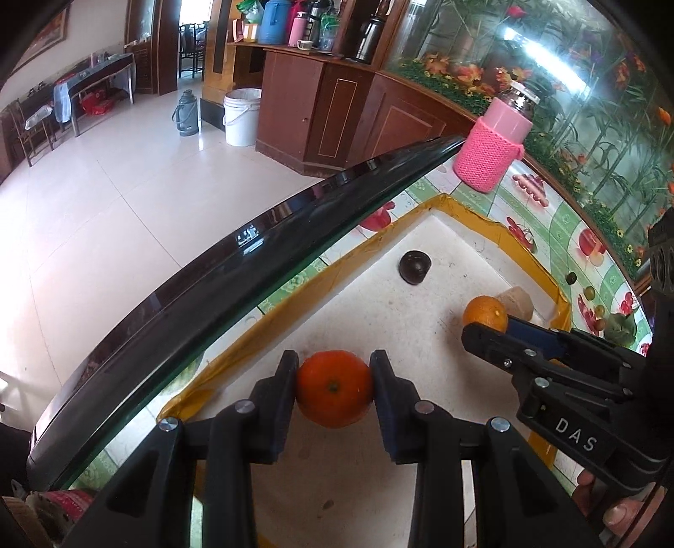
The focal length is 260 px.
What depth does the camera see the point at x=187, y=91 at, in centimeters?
approx. 121.8 centimeters
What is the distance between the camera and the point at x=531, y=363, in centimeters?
approx. 8.7 centimeters
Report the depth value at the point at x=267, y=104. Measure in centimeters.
approx. 117.7 centimeters
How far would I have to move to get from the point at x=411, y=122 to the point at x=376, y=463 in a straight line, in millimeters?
approx. 1299 millimeters
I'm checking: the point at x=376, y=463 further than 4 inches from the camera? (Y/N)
Y
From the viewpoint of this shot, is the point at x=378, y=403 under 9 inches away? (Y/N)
Y
